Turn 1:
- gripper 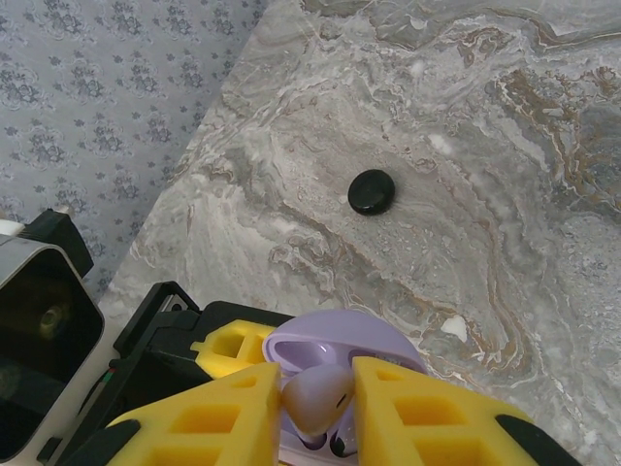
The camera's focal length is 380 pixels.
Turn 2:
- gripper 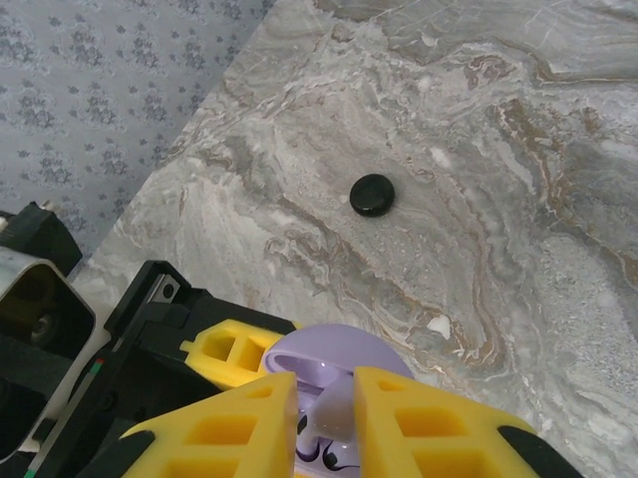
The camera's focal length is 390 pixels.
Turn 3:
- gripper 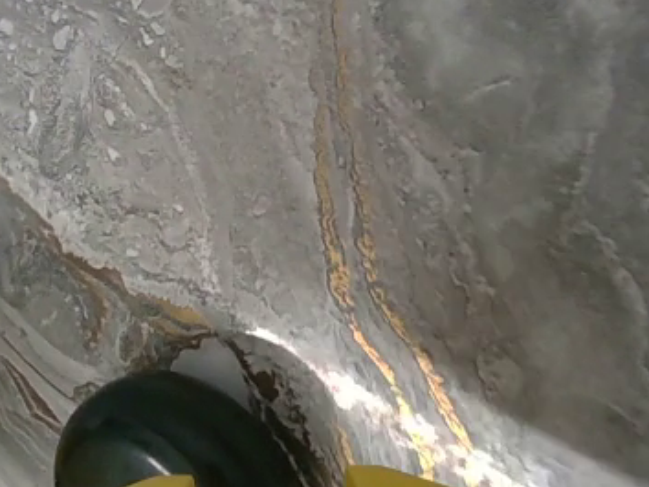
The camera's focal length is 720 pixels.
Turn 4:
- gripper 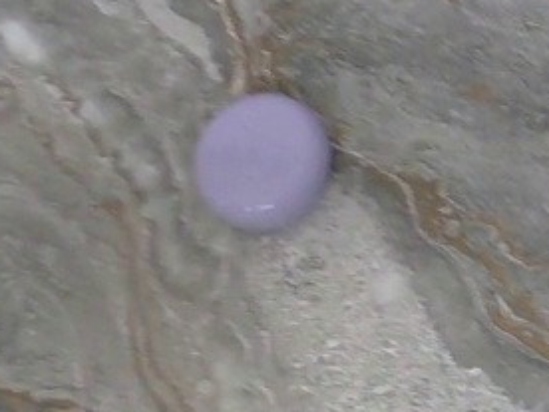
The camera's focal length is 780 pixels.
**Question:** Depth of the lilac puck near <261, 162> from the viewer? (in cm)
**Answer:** 27.6 centimetres.

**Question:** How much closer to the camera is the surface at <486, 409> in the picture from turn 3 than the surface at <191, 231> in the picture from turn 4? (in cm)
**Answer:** 18.6 centimetres.

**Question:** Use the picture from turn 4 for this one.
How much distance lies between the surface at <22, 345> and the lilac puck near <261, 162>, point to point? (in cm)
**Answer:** 12.2 centimetres.

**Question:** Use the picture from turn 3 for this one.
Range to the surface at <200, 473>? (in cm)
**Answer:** 11.6 centimetres.

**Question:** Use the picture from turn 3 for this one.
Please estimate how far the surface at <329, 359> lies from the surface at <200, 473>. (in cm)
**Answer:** 2.8 centimetres.

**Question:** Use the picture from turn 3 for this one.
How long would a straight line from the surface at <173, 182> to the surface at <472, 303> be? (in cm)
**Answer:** 5.6 centimetres.

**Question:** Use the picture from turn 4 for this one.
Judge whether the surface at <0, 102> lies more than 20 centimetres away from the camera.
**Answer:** Yes.

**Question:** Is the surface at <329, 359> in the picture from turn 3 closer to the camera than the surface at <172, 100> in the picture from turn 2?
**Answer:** Yes.

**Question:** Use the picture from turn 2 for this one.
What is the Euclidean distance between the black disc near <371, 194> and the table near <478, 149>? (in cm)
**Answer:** 11.9 centimetres.

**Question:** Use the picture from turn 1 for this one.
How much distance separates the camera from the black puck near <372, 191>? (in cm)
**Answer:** 37.7 centimetres.

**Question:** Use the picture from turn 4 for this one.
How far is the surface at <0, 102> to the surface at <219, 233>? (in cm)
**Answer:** 12.6 centimetres.

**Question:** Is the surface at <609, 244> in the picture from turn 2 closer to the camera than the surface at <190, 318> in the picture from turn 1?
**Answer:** No.

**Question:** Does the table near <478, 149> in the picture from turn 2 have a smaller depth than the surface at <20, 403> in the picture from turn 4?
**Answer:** No.

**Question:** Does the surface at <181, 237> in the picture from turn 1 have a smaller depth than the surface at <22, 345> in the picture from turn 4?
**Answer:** No.

